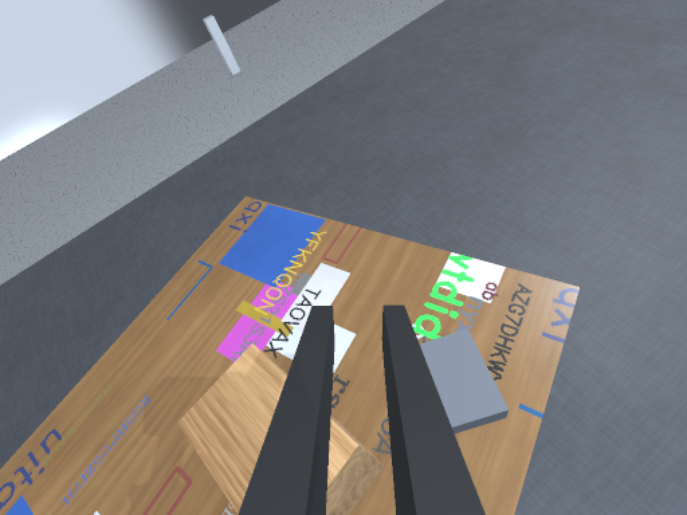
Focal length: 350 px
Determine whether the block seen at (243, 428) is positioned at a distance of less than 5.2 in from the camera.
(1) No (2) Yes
(1) No
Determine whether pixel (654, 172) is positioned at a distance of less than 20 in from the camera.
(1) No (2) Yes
(2) Yes
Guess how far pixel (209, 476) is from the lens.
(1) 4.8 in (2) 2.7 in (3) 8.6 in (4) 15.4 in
(3) 8.6 in
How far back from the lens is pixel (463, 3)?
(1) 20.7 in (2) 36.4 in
(1) 20.7 in
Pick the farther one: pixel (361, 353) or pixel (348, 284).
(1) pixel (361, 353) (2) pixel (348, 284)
(2) pixel (348, 284)
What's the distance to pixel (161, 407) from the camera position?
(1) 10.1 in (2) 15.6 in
(1) 10.1 in
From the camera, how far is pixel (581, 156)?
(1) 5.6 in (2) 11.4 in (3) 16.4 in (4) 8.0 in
(2) 11.4 in
